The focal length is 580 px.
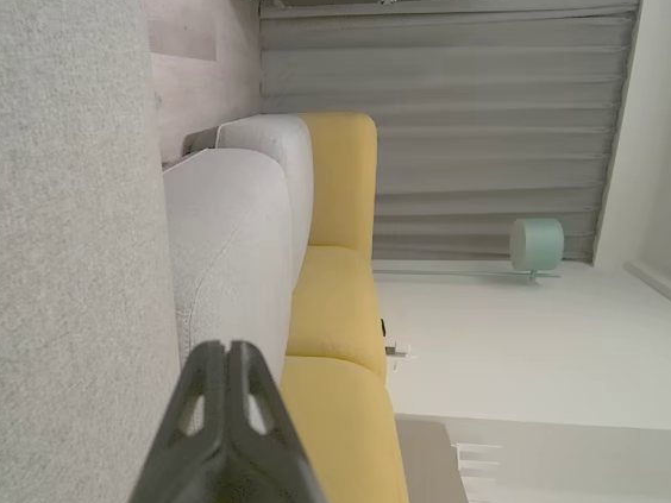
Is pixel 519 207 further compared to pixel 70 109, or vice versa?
pixel 519 207

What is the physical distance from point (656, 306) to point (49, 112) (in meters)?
3.512

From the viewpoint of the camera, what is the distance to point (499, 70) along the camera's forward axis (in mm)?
3605

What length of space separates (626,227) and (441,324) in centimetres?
160.5

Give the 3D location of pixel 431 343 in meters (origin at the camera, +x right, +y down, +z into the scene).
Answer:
(0.412, 0.409, 2.674)

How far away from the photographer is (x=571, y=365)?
2.532 m

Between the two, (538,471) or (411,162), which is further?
(411,162)

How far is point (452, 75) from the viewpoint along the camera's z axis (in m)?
3.603

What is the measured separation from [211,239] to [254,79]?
2574 mm

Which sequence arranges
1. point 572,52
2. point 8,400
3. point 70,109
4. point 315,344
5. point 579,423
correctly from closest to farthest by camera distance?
point 8,400 < point 70,109 < point 315,344 < point 579,423 < point 572,52

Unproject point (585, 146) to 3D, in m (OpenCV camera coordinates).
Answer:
(1.422, -0.594, 3.770)

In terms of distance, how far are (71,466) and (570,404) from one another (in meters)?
2.263

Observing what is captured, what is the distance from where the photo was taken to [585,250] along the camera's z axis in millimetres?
3965

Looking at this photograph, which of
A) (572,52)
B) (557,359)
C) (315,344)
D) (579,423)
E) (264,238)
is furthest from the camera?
(572,52)

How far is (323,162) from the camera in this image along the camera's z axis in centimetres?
285.3

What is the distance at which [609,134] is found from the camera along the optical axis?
3760 millimetres

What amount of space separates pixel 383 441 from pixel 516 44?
2.807m

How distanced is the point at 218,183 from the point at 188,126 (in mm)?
838

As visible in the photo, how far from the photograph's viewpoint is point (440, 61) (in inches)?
140.81

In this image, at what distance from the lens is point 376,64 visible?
3.565 metres

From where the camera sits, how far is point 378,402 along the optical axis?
5.272 ft

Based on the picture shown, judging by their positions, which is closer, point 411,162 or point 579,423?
point 579,423

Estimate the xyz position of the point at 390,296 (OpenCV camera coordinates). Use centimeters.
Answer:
(28.5, 24.8, 324.3)
